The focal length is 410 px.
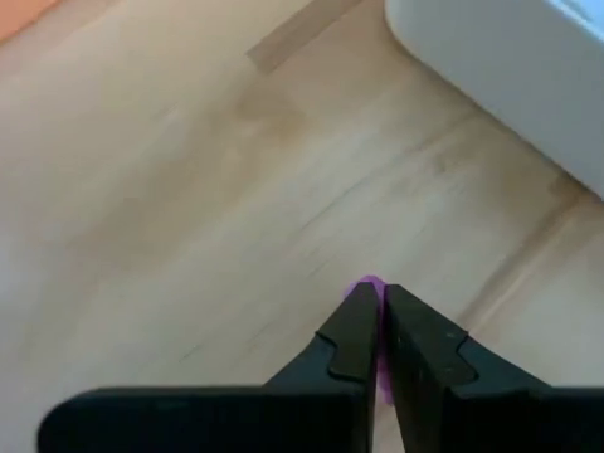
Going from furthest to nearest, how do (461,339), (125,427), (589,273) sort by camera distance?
(589,273)
(461,339)
(125,427)

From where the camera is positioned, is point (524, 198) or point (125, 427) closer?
point (125, 427)

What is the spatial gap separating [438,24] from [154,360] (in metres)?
0.134

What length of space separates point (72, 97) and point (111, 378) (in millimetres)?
93

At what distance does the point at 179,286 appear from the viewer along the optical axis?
134 mm

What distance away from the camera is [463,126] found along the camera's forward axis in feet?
0.457

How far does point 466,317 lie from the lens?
130 millimetres

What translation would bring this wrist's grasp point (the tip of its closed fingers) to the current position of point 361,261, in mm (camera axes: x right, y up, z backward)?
(-1, 9, -26)

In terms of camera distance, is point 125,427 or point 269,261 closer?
point 125,427

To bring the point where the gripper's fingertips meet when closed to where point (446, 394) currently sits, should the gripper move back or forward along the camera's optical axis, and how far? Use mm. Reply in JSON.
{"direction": "back", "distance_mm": 51}

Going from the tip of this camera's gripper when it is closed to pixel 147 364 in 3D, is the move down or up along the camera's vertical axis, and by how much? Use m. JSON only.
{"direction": "down", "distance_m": 0.023}

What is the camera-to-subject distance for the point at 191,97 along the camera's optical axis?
5.65 inches

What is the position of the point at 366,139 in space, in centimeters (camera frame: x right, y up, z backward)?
(2.3, 3.0, -14.0)

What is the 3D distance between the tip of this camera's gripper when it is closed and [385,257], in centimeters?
2.8

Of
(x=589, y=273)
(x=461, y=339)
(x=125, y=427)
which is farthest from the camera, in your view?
(x=589, y=273)

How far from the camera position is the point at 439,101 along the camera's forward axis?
0.462 feet

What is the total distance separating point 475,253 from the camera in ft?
0.435

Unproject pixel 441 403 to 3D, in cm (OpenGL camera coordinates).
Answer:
(2.1, -2.7, -5.9)

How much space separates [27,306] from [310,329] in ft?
0.289

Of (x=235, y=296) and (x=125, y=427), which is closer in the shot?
(x=125, y=427)

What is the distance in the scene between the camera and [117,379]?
13.0cm

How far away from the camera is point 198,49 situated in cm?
14.6

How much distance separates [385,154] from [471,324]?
0.209 feet

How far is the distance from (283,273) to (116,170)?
65 millimetres

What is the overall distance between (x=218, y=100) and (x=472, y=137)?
8.9 cm

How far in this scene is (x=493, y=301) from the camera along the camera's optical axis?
130mm

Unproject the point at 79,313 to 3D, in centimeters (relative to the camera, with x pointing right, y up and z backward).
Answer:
(-6.9, -2.7, -13.3)
